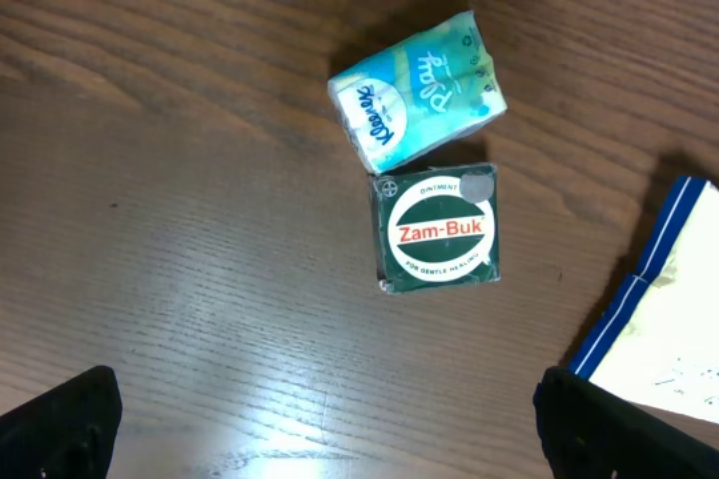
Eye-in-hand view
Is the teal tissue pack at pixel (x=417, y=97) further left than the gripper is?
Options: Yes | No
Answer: No
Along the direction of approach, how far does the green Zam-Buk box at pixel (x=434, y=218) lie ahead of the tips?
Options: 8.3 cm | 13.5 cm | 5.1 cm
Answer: 13.5 cm
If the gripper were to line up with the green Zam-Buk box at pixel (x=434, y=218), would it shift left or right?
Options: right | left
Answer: right
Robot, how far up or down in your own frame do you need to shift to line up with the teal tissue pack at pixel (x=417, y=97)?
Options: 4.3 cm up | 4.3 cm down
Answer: 4.3 cm up
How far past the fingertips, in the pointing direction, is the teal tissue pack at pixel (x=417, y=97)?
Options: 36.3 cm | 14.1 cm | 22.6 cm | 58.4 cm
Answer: 14.1 cm
